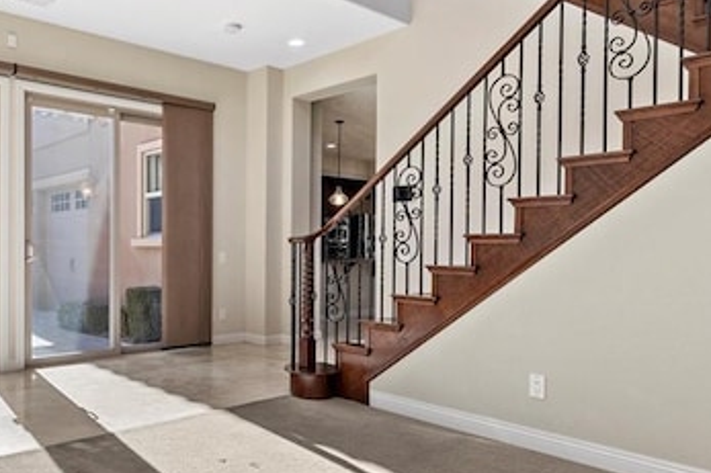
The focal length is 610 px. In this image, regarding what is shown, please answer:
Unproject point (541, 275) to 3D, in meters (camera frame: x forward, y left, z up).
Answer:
(3.43, -0.94, -0.21)

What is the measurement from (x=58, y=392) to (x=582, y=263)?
3.51 meters

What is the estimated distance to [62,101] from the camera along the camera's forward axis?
516 cm

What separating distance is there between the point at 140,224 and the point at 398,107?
2747 mm

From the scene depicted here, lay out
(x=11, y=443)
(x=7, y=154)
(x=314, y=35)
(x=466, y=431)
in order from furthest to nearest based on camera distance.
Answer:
1. (x=314, y=35)
2. (x=7, y=154)
3. (x=466, y=431)
4. (x=11, y=443)

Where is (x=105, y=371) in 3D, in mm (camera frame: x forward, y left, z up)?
(4853, 2117, -1146)

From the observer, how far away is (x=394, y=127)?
226 inches

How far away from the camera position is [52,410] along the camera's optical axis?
3672 mm

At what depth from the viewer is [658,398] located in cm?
308

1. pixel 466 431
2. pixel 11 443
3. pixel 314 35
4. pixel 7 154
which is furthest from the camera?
pixel 314 35

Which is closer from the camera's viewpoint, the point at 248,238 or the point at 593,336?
the point at 593,336

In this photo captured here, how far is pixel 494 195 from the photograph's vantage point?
517 cm

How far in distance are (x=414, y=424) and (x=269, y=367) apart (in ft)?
6.18

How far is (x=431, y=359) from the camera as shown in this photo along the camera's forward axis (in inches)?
153

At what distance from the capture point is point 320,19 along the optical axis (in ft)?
17.4

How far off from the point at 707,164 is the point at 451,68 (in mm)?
2768

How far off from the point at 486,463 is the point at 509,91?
9.66ft

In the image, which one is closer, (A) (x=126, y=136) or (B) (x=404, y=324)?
(B) (x=404, y=324)

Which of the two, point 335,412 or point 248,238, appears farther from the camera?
point 248,238

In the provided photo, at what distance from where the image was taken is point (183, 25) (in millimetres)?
5222

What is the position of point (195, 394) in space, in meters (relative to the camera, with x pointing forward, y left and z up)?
(4.29, 1.17, -1.15)

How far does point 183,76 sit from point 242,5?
4.98 feet

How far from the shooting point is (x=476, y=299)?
3.68 meters
